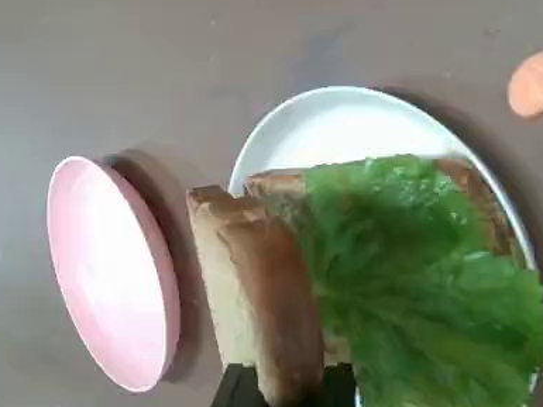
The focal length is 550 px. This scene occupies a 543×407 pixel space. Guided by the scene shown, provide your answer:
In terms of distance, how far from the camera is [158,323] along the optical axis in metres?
0.445

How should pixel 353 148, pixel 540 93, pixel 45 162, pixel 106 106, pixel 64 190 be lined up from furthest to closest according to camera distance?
pixel 45 162 > pixel 64 190 > pixel 106 106 > pixel 353 148 > pixel 540 93

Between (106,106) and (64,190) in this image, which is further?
(64,190)

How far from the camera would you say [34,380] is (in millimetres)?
795

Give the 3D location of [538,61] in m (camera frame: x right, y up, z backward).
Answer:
(0.094, 0.051, -0.186)

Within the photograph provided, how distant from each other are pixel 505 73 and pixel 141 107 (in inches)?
10.82

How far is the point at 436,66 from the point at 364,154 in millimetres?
51

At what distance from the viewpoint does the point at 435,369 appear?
0.201 meters

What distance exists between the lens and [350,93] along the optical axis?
0.238m

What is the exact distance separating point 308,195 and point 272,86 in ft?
0.270

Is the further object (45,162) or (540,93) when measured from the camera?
(45,162)

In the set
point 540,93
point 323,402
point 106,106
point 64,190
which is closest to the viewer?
point 323,402

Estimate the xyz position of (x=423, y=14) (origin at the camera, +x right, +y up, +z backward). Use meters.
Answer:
(0.062, 0.077, -0.219)

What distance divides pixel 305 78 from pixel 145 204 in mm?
184

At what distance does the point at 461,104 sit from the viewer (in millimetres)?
214

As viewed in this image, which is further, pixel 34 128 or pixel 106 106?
pixel 34 128

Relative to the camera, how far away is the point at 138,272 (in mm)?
456

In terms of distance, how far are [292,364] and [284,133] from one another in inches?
6.63

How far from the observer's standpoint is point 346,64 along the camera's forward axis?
25.5 cm

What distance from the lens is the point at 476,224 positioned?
0.619ft

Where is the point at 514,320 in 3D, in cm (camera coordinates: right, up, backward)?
(8.3, -4.0, -17.8)

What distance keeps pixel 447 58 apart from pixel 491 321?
0.105 metres

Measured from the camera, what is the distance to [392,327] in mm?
209
